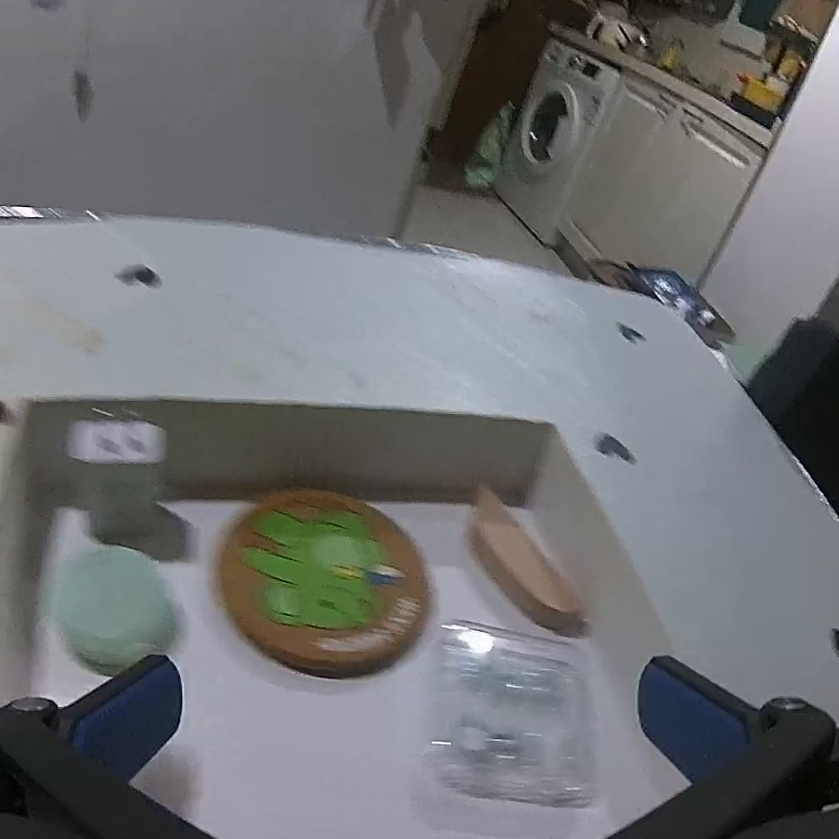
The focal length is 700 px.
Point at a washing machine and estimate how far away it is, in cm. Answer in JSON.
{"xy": [574, 89], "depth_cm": 237.9}
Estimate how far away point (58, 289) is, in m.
0.41
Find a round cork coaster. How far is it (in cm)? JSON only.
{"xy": [320, 579], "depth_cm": 29.9}
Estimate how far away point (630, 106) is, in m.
2.10
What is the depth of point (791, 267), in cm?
151.7
